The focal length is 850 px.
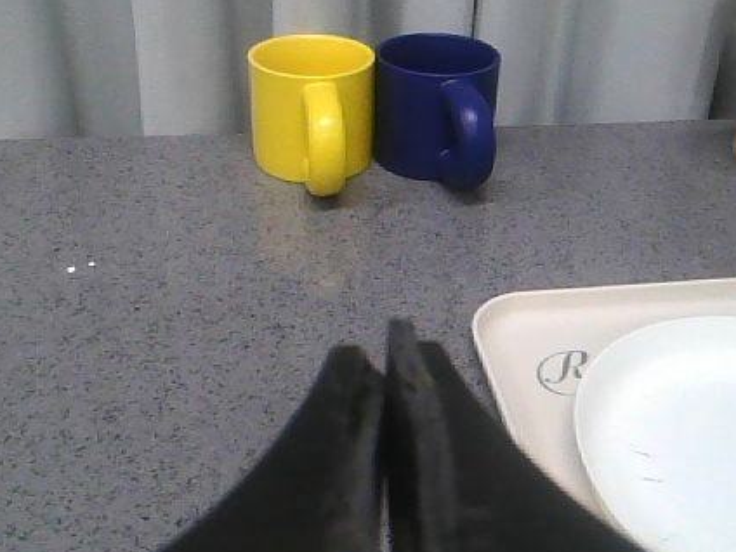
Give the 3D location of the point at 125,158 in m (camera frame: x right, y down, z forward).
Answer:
(-0.179, -0.087, 0.627)

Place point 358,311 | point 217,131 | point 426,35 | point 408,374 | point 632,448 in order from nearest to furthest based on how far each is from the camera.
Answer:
point 408,374, point 632,448, point 358,311, point 426,35, point 217,131

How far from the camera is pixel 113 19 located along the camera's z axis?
2.074 ft

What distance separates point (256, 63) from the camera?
0.57 m

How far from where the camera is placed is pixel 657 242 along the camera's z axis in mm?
535

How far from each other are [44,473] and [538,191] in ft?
1.20

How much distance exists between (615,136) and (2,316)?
0.46 metres

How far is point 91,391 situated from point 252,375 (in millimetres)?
76

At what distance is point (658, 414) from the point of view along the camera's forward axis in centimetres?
40.6

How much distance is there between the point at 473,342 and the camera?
0.45 metres

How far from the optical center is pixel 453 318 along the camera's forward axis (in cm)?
46.8

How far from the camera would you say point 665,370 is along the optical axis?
0.42m

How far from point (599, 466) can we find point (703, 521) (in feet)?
0.15

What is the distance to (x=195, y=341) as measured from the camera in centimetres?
45.0

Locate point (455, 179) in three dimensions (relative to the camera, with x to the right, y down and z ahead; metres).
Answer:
(0.060, -0.066, 0.576)

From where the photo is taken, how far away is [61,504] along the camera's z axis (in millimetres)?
362

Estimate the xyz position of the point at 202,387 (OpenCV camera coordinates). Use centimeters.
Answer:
(-8.0, 5.4, 41.9)

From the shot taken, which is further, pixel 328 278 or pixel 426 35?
pixel 426 35

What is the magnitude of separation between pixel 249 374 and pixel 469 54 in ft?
1.03

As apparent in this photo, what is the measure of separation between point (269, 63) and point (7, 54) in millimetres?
193

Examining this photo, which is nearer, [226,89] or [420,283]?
[420,283]

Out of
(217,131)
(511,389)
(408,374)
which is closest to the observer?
(408,374)

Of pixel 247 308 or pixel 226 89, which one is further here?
pixel 226 89
